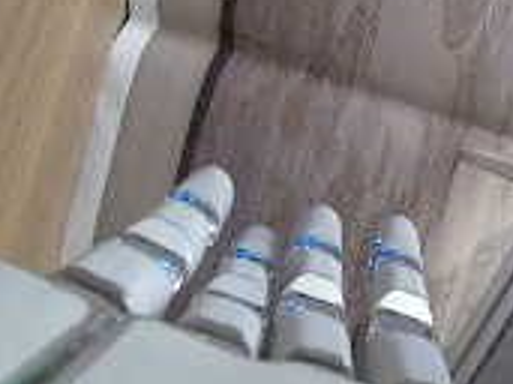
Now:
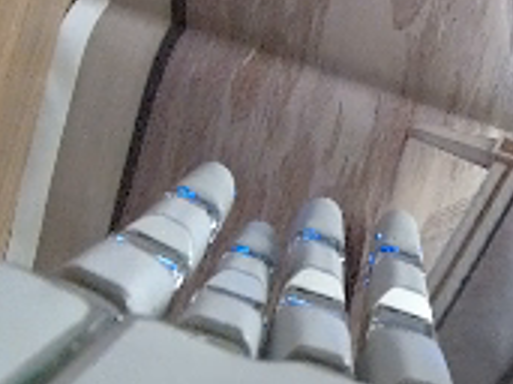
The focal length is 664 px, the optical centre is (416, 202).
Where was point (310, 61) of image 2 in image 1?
[359, 82]
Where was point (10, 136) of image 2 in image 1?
[61, 162]
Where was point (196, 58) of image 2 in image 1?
[244, 81]
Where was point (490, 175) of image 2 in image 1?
out of view
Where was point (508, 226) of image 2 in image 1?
out of view
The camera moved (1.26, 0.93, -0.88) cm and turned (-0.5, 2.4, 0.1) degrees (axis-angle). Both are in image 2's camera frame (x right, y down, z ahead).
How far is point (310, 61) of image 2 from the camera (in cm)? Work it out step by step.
Same point in image 1: (359, 82)
Lens distortion: small, but non-square pixels can throw off triangulation
Estimated depth ≈ 37.5 cm
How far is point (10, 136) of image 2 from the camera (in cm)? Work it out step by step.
Same point in image 1: (61, 162)
Lens distortion: small, but non-square pixels can throw off triangulation
Estimated depth ≈ 33.5 cm
